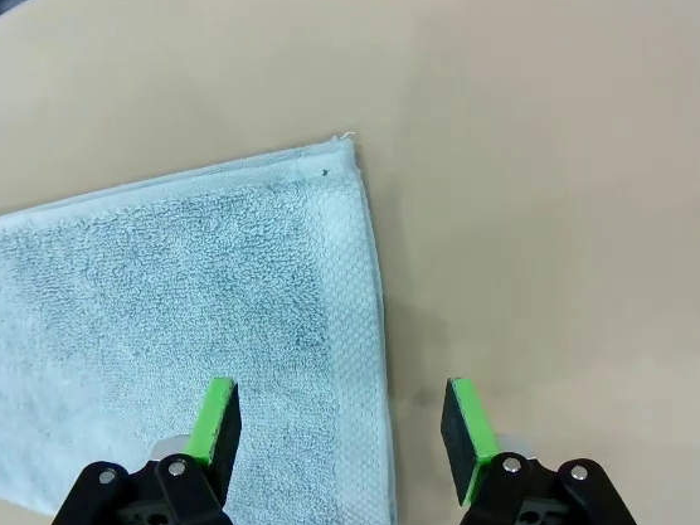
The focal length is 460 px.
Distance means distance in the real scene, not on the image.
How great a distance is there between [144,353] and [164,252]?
0.044 meters

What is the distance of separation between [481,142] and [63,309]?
18.1cm

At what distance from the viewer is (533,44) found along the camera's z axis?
13.2cm

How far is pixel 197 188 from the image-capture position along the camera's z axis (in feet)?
0.505

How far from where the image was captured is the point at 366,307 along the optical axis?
0.153 meters

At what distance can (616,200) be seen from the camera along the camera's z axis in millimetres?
137

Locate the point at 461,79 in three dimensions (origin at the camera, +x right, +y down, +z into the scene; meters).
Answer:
(0.036, -0.059, 0.137)

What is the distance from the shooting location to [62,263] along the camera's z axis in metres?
0.169

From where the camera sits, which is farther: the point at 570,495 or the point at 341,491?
the point at 341,491

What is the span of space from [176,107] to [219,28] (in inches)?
1.29

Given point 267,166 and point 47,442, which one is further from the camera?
point 47,442

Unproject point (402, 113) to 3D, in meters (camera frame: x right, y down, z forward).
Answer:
(0.017, -0.048, 0.142)

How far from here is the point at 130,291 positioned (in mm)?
165

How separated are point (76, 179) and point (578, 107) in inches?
7.53

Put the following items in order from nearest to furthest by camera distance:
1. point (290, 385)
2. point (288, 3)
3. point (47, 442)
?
point (288, 3), point (290, 385), point (47, 442)

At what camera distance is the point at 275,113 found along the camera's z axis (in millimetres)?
147

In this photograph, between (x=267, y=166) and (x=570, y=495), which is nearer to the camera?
(x=570, y=495)

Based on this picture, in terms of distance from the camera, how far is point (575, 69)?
0.429 feet

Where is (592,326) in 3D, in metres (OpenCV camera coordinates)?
(0.086, 0.022, 0.145)

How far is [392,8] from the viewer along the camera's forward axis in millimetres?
136

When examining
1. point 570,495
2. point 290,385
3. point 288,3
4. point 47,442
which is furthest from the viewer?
point 47,442

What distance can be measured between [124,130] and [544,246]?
158 mm

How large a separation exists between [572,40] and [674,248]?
0.266 feet
